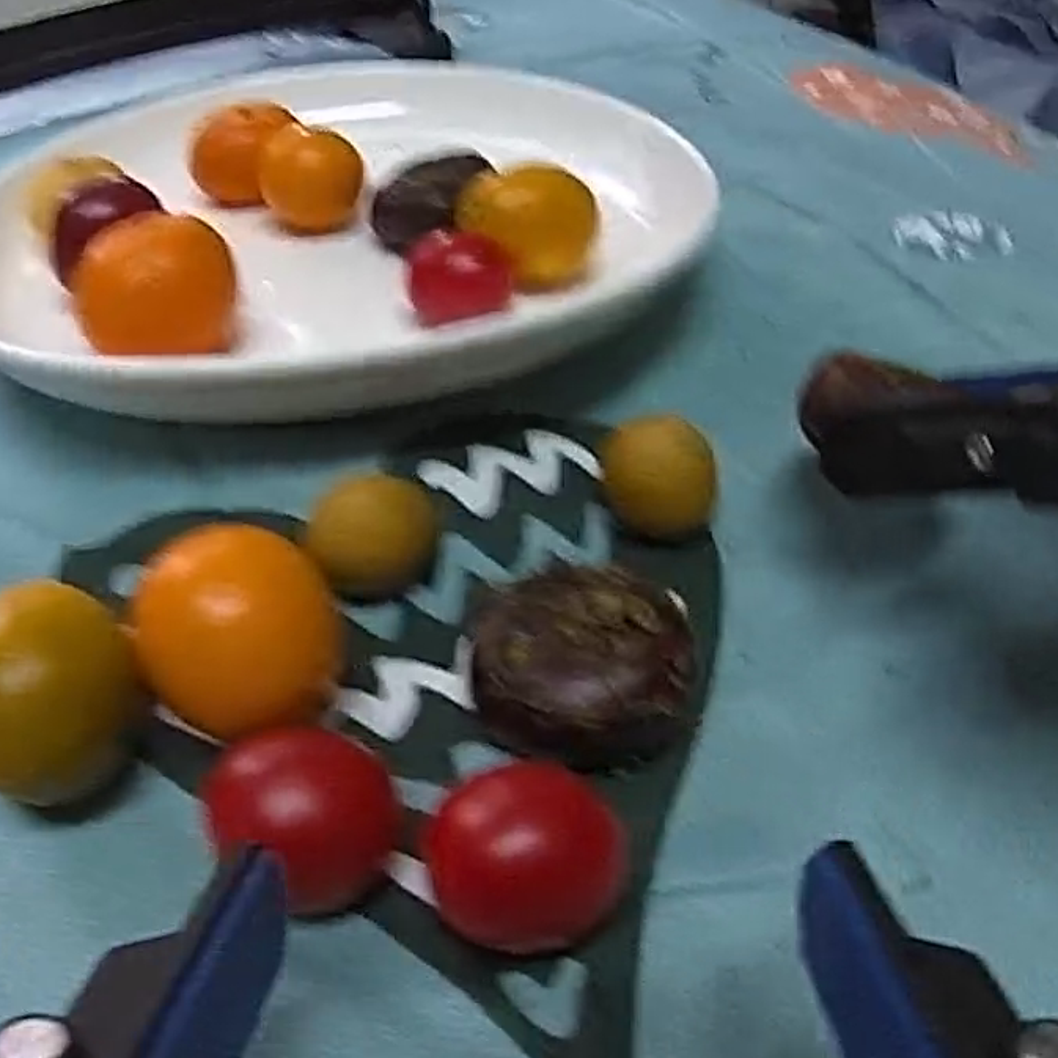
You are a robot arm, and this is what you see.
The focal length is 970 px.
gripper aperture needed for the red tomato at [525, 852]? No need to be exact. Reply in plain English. Somewhere near 3 cm.
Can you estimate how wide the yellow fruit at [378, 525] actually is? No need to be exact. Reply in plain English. Somewhere near 3 cm.
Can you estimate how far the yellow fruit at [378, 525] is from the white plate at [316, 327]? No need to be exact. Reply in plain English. They're about 10 cm apart.
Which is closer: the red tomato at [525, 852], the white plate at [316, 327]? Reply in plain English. Closer: the red tomato
